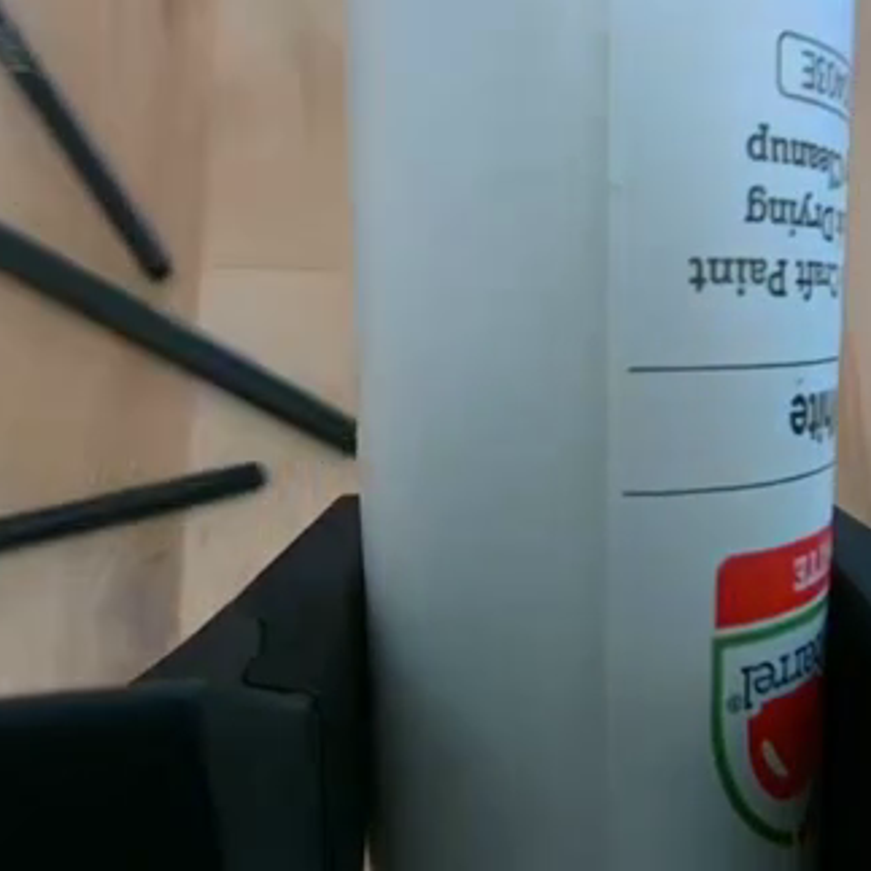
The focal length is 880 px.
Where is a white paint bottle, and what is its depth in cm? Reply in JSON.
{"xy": [594, 362], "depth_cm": 6.6}
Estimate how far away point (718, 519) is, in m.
0.069
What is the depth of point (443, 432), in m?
0.070
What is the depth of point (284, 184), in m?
0.174
